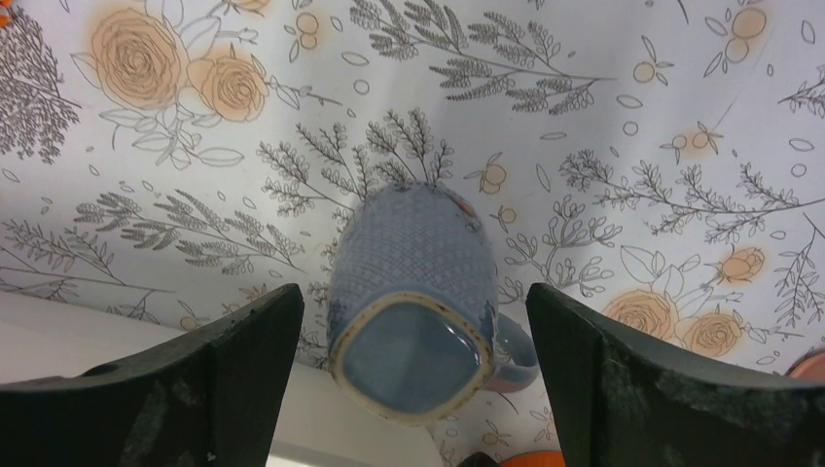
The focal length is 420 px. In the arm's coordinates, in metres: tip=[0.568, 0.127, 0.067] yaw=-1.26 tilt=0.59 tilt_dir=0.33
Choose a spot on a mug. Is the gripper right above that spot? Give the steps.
Mug: pixel (416, 326)
Going straight down, the gripper lands at: (414, 289)
Offset right in the picture ≈ 0.002 m
Offset up in the picture ≈ 0.004 m
Picture right, in the arm's axes = (cos(yaw), sin(yaw)) = (cos(-1.26), sin(-1.26)) = (0.306, -0.952)
Picture up, in the arm's axes = (-sin(yaw), cos(yaw)) = (0.952, 0.306)
Move = offset right · picture right + offset up · picture up = 0.002 · (0.306, -0.952) + 0.004 · (0.952, 0.306) = (0.004, -0.001) m
Goal = tip + move = (0.568, 0.127) + (0.004, -0.001) = (0.572, 0.126) m
Distance to move = √(0.004² + (-0.001)²) = 0.004 m
Lined up (within 0.02 m)? 0.004 < 0.02, so yes
